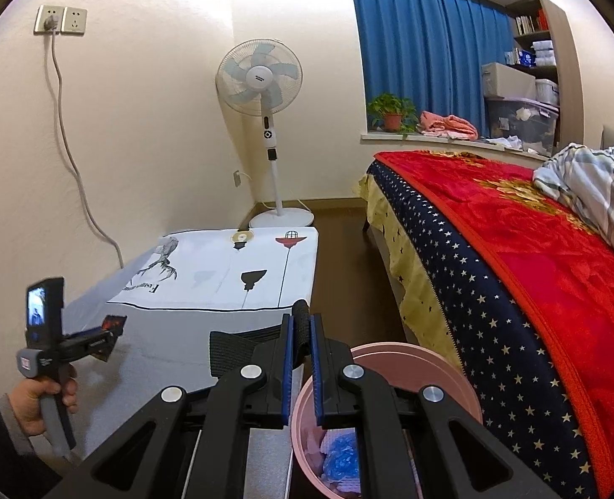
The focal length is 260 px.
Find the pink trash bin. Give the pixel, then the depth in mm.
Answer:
(448,371), 302 mm

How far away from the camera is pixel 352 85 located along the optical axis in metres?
1.354

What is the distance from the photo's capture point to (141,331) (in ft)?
1.303

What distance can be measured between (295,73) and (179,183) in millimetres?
822

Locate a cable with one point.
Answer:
(76, 169)

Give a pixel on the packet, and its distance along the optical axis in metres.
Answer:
[114, 323], 0.307 metres

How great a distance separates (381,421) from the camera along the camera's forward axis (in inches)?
2.11

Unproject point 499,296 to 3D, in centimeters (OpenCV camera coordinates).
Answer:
(23.9, 5.5, 25.0)

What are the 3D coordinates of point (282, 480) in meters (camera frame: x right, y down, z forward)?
(-0.024, 0.241, 0.188)

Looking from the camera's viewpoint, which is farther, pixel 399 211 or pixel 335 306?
pixel 335 306

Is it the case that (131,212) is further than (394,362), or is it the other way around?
(131,212)

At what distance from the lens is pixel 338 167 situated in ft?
5.339

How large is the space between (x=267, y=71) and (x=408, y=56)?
4.994ft

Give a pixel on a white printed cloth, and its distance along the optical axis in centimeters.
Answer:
[225,274], 55.1 centimeters

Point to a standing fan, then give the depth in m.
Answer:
[265,110], 1.261 m

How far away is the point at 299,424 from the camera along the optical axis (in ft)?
0.848

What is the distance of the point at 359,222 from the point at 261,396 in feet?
5.149

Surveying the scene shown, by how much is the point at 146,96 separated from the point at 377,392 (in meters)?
0.901

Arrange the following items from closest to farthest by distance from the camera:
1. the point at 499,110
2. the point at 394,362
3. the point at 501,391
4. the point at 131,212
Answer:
the point at 501,391, the point at 394,362, the point at 131,212, the point at 499,110

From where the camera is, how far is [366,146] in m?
1.554

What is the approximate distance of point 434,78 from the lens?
5.649 ft

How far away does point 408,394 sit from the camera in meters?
0.067

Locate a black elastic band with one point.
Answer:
(238, 348)
